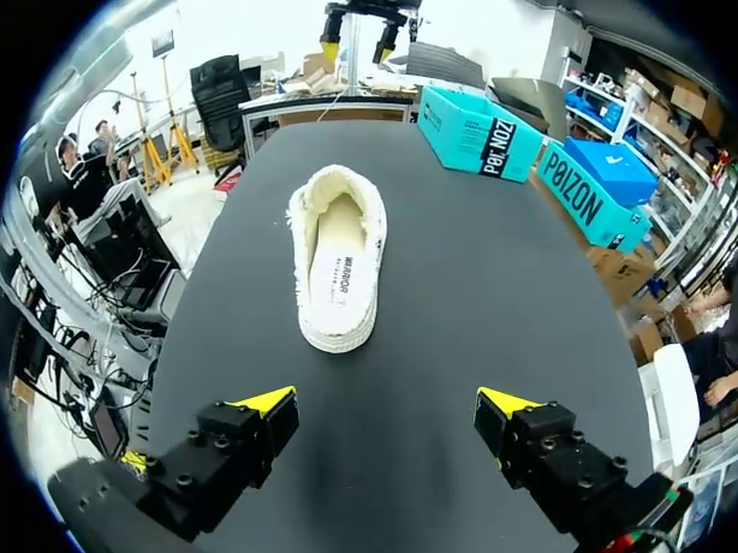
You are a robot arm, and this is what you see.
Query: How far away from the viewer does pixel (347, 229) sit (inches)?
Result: Around 10.8 in.
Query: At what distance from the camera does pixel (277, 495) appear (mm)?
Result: Around 146 mm.
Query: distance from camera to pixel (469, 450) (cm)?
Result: Around 17.9 cm.
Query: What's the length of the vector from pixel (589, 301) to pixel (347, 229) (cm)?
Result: Around 39.9 cm.
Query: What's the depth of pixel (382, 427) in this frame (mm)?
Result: Around 196 mm.
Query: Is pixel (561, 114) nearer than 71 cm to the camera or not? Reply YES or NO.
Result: NO.
